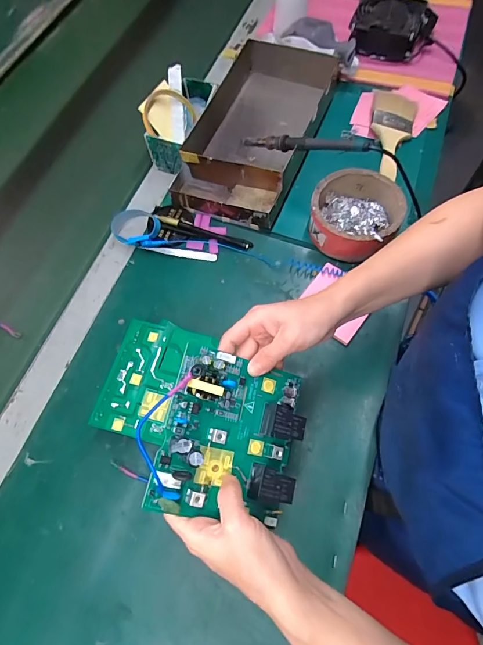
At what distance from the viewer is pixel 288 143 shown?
0.542m

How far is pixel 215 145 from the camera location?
61.4 centimetres

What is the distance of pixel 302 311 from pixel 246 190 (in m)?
0.299

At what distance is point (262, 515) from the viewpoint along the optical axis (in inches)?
12.27

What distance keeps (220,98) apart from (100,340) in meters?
0.456

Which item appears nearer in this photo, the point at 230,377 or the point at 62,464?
the point at 230,377

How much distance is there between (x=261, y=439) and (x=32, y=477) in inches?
11.54

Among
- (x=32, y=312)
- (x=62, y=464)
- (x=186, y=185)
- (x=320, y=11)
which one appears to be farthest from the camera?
(x=320, y=11)

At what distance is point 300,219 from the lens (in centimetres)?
56.9

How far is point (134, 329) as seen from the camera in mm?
456

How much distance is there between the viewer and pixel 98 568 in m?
0.394

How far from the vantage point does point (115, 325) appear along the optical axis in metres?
0.509

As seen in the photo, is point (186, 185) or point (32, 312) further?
point (186, 185)

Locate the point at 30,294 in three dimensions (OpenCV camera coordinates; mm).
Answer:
(-316, -41, 560)

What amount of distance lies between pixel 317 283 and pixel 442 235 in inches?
7.66

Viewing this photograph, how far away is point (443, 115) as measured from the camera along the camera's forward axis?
0.639m

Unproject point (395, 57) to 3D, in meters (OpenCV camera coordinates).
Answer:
(0.283, -0.486, 0.689)

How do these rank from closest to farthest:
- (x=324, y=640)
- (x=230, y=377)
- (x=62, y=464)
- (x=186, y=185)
(x=324, y=640) → (x=230, y=377) → (x=62, y=464) → (x=186, y=185)

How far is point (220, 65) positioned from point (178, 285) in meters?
0.473

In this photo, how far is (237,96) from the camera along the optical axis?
668 millimetres

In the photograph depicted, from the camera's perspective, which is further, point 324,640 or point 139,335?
point 139,335

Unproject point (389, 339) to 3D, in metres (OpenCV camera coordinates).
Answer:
(0.190, 0.022, 0.479)

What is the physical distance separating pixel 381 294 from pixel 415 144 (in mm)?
416
